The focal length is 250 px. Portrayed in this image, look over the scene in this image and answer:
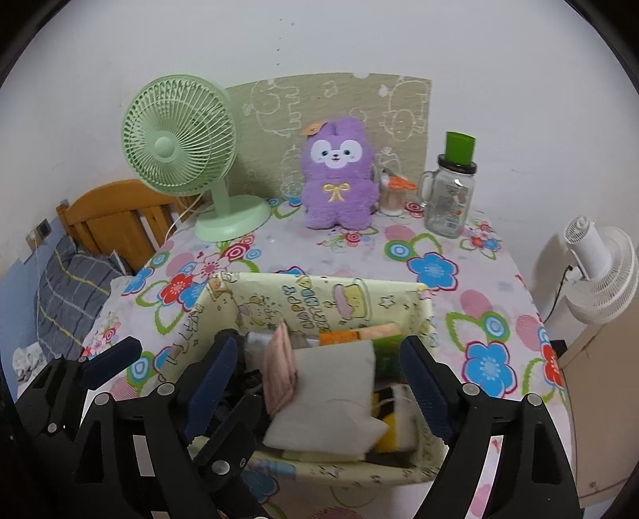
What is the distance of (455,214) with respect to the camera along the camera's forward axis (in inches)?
14.44

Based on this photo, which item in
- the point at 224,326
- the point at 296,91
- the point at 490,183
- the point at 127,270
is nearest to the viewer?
the point at 224,326

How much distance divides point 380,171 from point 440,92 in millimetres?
224

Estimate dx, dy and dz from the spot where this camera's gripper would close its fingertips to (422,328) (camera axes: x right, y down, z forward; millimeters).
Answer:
(79, 5, 43)

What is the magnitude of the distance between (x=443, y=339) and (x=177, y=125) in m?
0.452

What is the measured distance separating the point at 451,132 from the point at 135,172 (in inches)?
21.44

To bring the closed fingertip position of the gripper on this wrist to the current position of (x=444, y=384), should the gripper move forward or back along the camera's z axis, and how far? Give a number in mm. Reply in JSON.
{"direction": "back", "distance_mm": 57}

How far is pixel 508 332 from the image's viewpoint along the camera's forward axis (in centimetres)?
24.6

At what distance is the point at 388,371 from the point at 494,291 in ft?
0.766

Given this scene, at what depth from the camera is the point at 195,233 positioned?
0.478 metres

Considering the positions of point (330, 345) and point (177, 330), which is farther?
point (177, 330)

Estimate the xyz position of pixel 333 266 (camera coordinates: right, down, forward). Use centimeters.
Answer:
(2.4, -1.1, 36.8)

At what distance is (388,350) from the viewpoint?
0.199 meters

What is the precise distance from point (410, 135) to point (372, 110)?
9.4 centimetres

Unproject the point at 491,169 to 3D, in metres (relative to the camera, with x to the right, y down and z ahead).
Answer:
(0.395, -0.238, 0.418)

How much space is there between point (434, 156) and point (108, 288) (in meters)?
1.059

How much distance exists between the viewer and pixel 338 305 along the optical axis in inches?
8.37

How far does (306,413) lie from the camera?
138mm

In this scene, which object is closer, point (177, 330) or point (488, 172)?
point (177, 330)

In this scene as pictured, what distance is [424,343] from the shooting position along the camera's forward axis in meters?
0.162

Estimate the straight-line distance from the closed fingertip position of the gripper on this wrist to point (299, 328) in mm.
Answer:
114

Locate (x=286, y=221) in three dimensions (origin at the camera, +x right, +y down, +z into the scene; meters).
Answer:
(-0.061, -0.103, 0.477)

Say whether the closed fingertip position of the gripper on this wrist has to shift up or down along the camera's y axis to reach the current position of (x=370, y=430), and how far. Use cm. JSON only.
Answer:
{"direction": "down", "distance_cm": 5.5}

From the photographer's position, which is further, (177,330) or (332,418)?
(177,330)

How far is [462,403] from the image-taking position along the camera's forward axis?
64 millimetres

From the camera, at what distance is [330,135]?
0.407m

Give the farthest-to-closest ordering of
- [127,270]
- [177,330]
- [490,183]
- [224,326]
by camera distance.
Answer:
[127,270]
[490,183]
[177,330]
[224,326]
